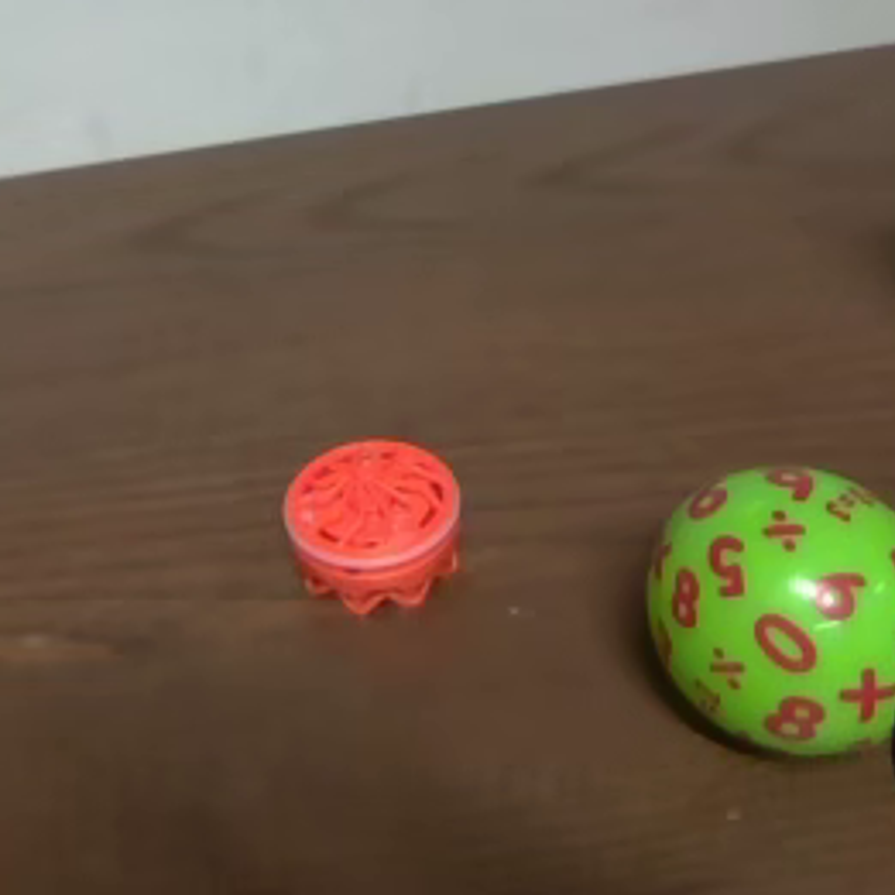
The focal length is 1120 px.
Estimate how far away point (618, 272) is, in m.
0.46
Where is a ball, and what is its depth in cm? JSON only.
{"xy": [797, 594], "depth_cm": 23.5}
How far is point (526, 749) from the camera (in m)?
0.28
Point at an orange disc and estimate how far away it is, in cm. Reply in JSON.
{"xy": [368, 505], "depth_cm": 32.2}
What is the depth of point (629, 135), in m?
0.57
